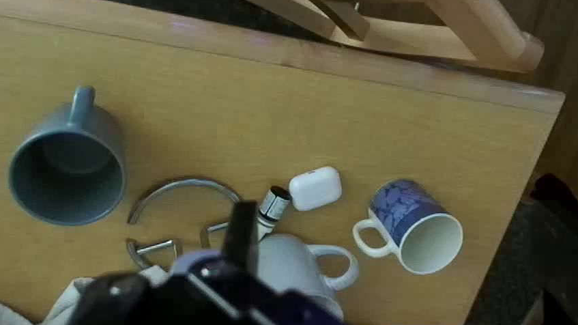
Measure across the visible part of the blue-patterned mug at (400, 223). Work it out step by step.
Actual size ≈ 11.5 cm
Edge pixels: (369, 204), (455, 258)
Size in pixels = √((455 − 369)² + (258 − 204)²) = 102 px
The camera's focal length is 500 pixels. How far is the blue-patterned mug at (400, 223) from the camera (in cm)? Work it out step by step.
Distance = focal length × actual size ÷ size in pixels = 500 × 11.5 ÷ 102 = 56.4 cm
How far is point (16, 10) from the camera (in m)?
0.426
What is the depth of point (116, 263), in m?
0.557
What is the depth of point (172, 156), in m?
0.522
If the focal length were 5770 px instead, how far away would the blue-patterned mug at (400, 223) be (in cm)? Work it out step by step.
Distance = focal length × actual size ÷ size in pixels = 5770 × 11.5 ÷ 102 = 650.5 cm
